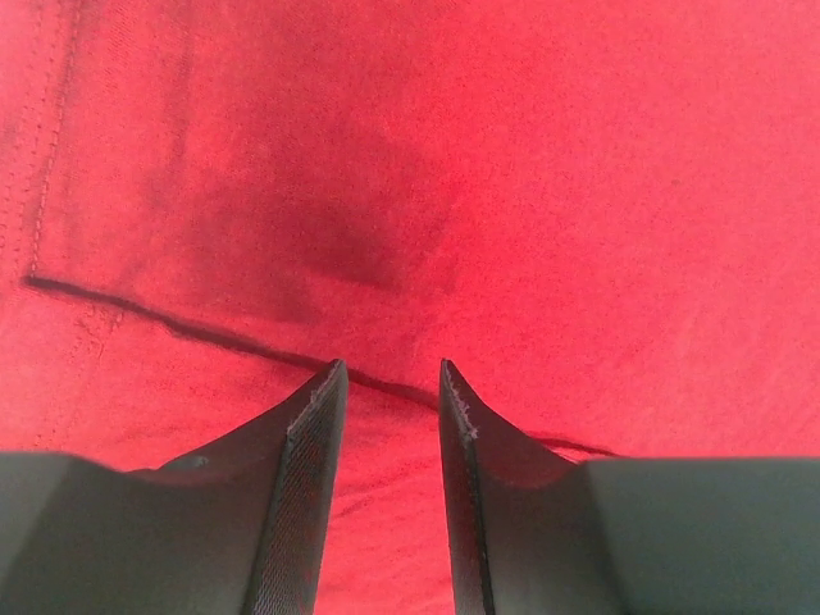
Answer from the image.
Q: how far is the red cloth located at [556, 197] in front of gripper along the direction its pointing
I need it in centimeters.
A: Approximately 5.6cm.
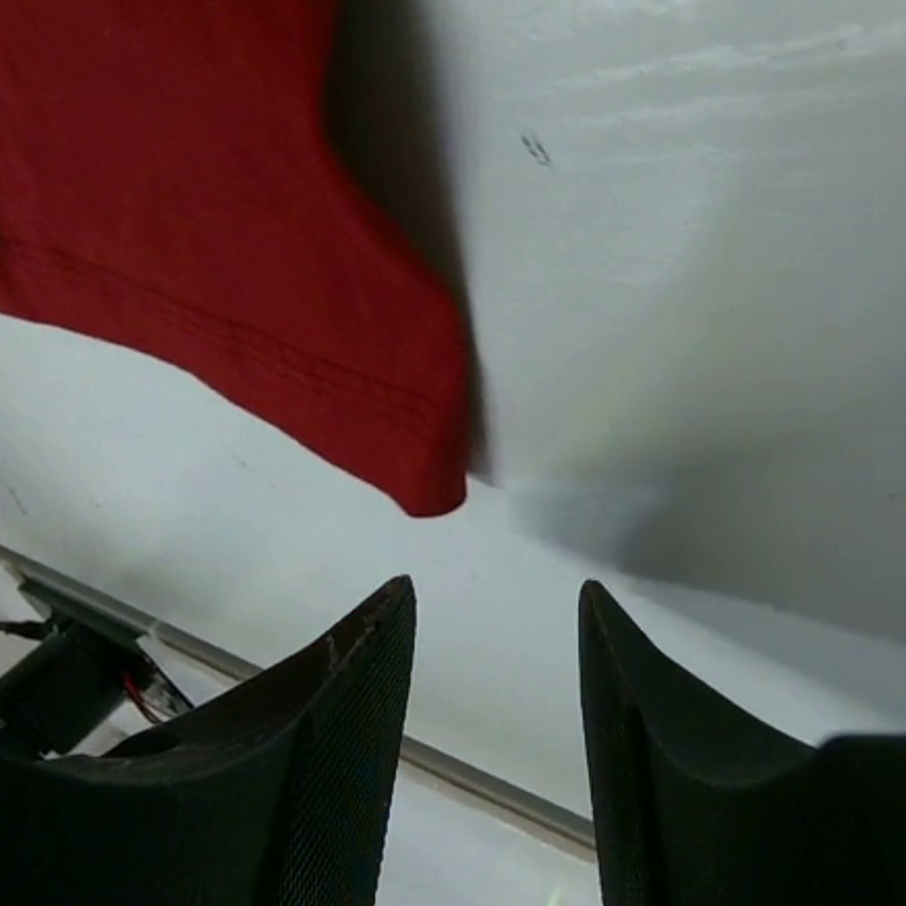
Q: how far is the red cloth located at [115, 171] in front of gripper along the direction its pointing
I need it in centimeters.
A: Approximately 6.8cm.
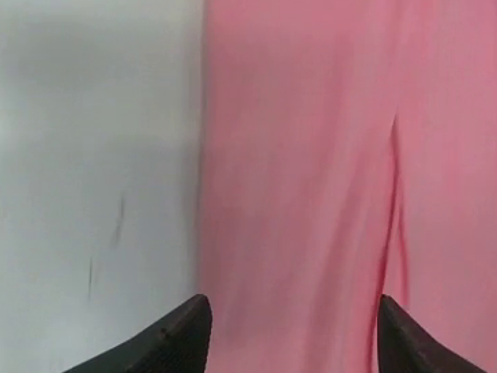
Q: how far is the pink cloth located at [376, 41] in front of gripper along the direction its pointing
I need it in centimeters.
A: Approximately 16.6cm.
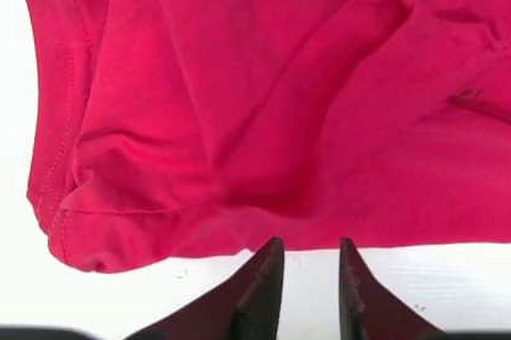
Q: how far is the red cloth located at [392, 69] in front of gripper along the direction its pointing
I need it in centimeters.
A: Approximately 13.1cm.
